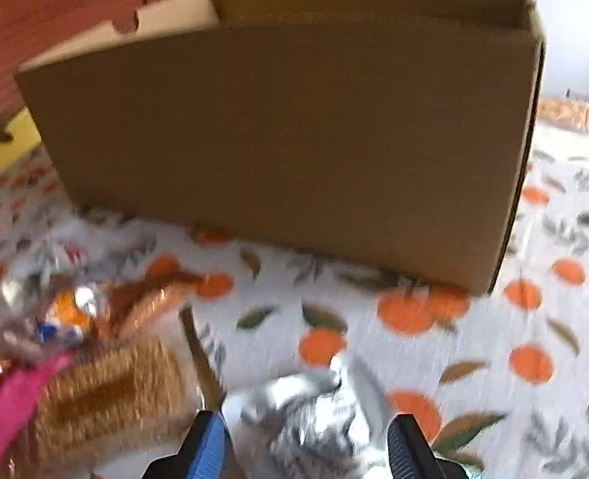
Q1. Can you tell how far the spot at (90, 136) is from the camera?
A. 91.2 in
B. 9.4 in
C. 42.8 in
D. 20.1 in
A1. B.

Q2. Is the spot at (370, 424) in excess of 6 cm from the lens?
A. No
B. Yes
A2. B.

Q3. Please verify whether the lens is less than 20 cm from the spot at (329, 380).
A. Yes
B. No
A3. A.

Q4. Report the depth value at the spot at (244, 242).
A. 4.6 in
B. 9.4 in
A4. B.

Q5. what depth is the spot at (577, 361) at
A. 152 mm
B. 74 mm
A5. A.

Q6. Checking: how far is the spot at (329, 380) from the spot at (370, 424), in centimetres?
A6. 2.3 cm.

